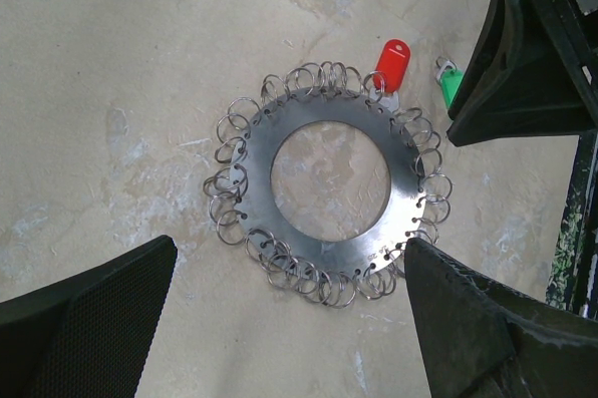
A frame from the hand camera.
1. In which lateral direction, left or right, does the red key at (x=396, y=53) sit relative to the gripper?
Right.
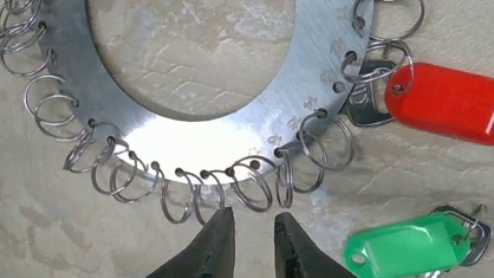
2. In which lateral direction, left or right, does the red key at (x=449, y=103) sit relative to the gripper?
Right.
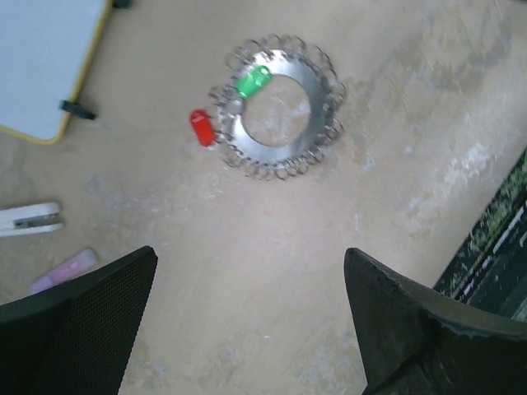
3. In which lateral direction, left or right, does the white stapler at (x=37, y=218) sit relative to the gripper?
Left.
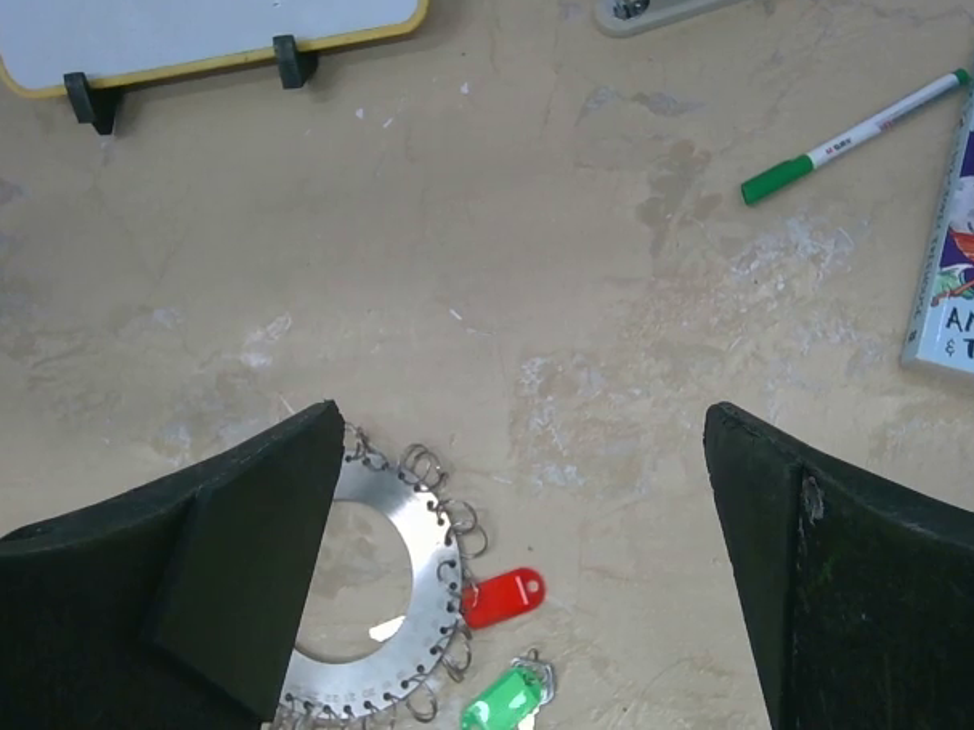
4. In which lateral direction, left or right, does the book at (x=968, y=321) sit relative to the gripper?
Right.
